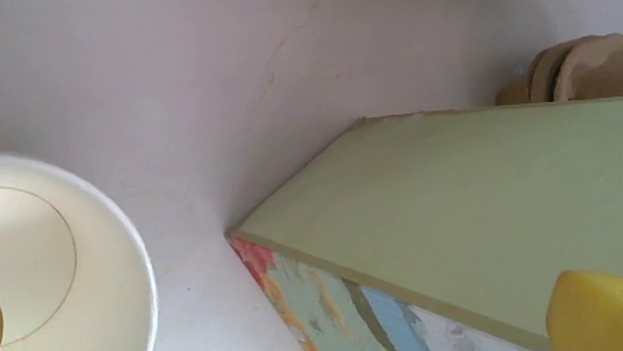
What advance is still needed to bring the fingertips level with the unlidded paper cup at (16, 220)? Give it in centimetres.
10.5 cm

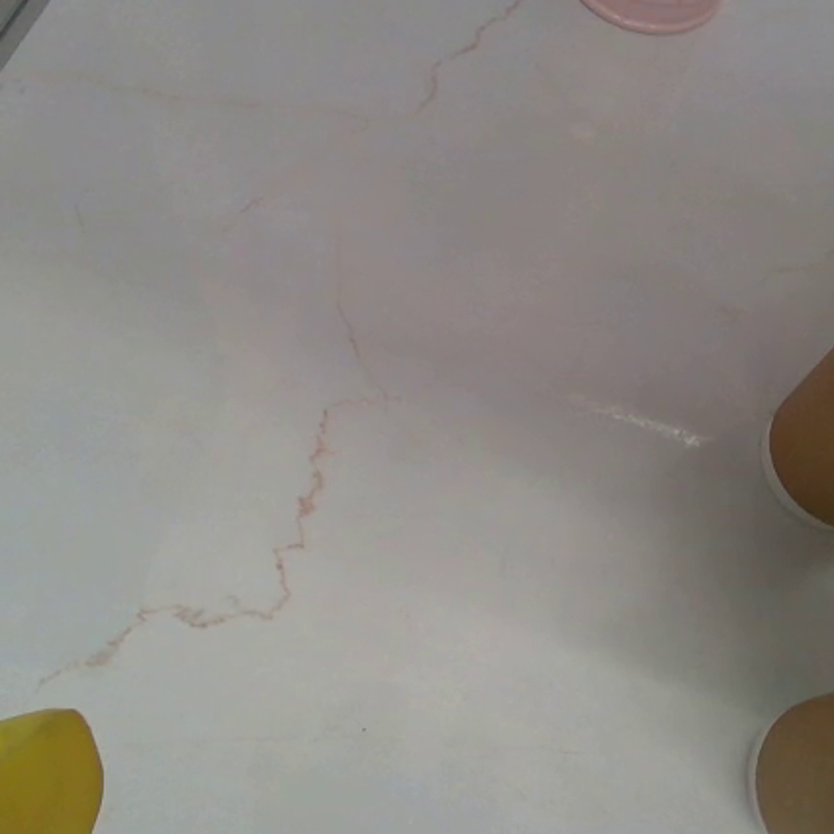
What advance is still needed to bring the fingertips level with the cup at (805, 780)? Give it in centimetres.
10.7 cm

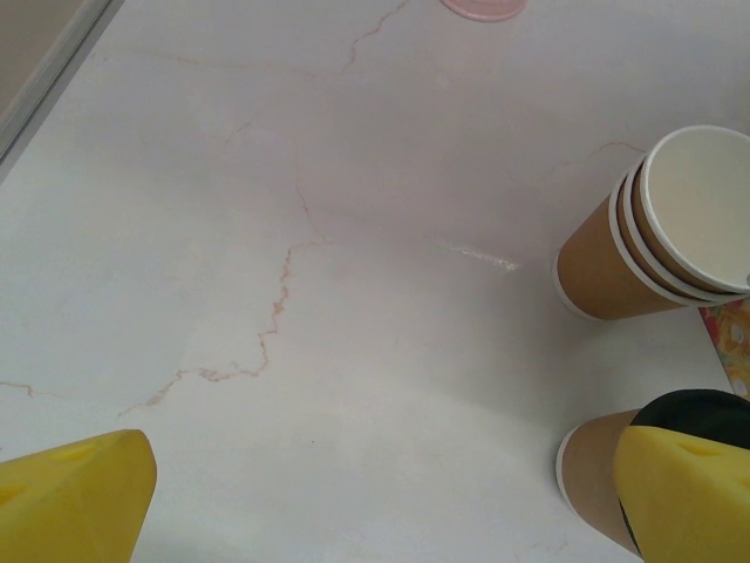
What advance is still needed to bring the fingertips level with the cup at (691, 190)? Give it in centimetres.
15.3 cm

